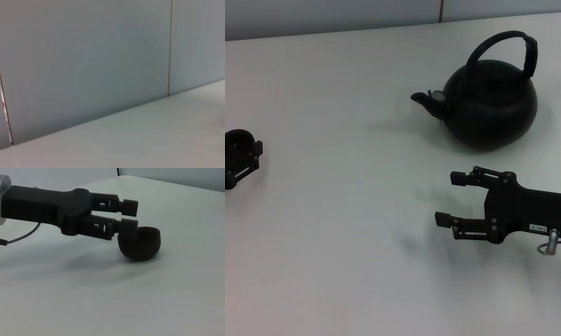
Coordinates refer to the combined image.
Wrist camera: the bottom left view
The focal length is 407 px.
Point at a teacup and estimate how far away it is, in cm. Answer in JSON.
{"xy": [140, 243], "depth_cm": 46.4}
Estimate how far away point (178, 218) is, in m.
0.610
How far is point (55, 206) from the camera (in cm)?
44.1
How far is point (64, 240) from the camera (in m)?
0.585
